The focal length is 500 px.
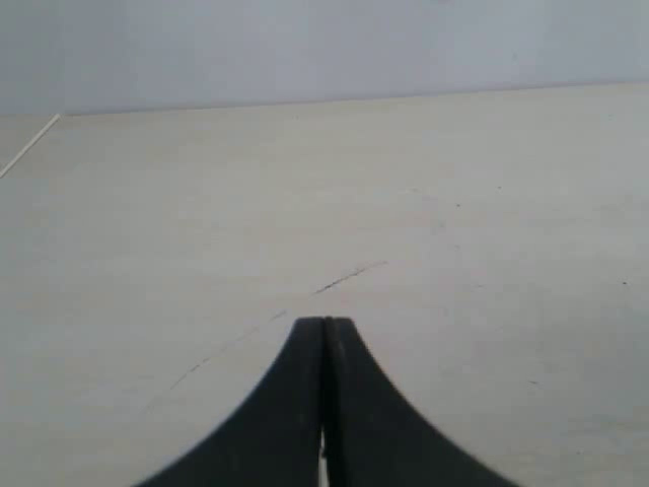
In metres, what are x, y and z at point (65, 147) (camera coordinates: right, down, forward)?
(-0.310, -0.088, 0.608)

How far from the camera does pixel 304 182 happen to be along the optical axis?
51.2cm

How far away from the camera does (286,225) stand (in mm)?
452

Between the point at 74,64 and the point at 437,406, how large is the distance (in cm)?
60.1

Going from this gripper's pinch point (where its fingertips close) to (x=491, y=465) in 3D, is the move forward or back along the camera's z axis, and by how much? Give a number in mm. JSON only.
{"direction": "forward", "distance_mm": 148}

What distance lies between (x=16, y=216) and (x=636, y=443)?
1.744 ft

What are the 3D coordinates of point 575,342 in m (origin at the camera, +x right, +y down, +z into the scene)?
(0.165, 0.080, 0.328)

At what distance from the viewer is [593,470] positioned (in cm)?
26.1

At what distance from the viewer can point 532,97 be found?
64.3 centimetres

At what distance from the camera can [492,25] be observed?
2.040 feet

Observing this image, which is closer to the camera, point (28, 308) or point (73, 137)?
point (28, 308)

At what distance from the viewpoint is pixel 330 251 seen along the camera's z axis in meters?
0.419

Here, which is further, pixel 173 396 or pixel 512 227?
pixel 512 227

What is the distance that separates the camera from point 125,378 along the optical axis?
32.7 cm

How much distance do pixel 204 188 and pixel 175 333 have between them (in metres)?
0.194

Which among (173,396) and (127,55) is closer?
(173,396)

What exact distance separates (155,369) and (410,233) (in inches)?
8.99

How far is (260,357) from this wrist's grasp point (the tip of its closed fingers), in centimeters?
22.7

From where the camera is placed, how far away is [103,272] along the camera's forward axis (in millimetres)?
415

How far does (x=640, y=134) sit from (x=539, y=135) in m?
0.103

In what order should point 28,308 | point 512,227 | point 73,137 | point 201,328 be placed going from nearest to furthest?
point 201,328 → point 28,308 → point 512,227 → point 73,137

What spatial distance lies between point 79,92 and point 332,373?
688mm

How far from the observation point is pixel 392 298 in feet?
1.212

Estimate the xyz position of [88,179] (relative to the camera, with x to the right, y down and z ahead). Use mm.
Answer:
(-252, -45, 543)

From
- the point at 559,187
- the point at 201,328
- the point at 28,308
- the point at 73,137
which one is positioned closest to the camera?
the point at 201,328

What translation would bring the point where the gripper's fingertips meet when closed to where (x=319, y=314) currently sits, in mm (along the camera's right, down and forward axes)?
(-3, 36, 242)

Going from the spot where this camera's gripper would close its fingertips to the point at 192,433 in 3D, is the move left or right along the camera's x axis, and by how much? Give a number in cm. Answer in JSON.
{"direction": "left", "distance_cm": 7.7}
